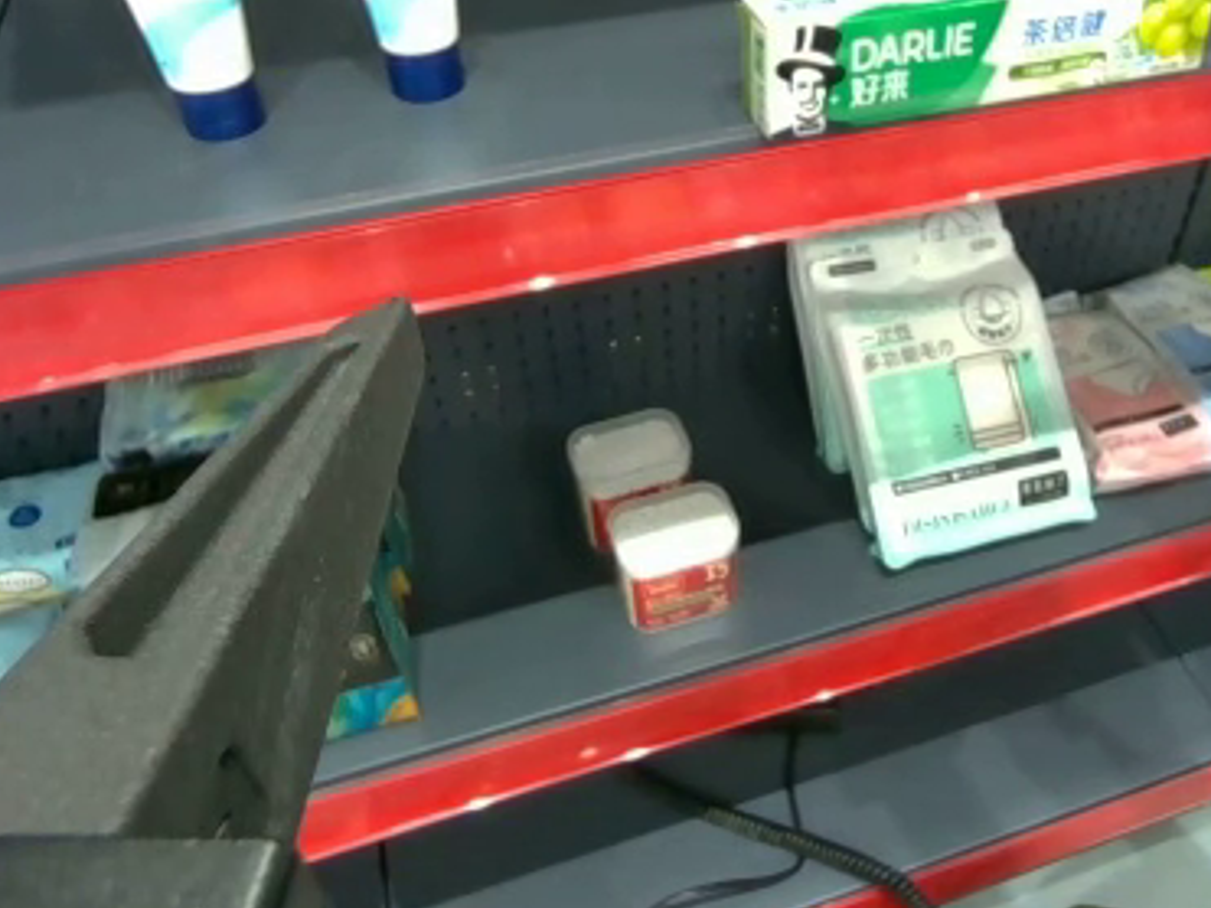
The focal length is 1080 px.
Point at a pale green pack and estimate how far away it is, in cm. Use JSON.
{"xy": [971, 478], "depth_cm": 81.6}
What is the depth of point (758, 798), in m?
1.083
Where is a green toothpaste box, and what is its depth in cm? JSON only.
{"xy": [899, 47], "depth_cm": 45.6}
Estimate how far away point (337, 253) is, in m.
0.432
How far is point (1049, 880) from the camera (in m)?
1.140
